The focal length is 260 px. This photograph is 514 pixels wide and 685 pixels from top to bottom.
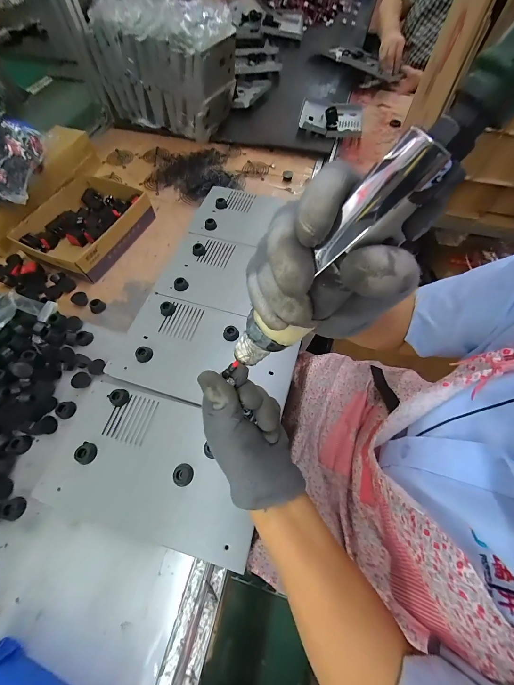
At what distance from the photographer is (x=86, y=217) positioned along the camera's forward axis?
516mm

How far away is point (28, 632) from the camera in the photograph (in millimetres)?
290

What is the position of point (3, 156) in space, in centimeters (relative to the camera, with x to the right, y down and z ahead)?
(-43.3, -31.9, 44.4)

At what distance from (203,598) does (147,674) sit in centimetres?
7.7

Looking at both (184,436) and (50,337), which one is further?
(50,337)

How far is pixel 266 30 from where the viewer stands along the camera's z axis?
2.546 ft

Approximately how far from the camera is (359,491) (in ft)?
1.291

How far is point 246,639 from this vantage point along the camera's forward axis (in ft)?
2.839

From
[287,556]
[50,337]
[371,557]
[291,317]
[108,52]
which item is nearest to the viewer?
[291,317]

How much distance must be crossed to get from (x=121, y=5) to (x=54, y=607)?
99.8 cm

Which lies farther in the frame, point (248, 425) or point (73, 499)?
point (73, 499)

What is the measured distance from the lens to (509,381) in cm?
18.9

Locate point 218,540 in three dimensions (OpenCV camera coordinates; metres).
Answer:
(-0.044, 0.223, 0.309)

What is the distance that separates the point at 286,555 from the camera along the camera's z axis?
0.231 meters

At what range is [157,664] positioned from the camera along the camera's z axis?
0.280m

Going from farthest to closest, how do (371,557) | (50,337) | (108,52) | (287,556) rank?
(108,52), (50,337), (371,557), (287,556)

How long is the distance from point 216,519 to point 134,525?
99 mm

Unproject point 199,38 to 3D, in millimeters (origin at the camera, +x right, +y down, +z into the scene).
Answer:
(-108, -577, 480)

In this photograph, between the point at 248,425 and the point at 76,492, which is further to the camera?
the point at 76,492

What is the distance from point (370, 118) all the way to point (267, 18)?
1.573 feet

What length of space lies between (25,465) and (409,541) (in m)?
0.446

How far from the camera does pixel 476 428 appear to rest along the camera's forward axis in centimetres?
19.6

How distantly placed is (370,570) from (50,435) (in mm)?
462
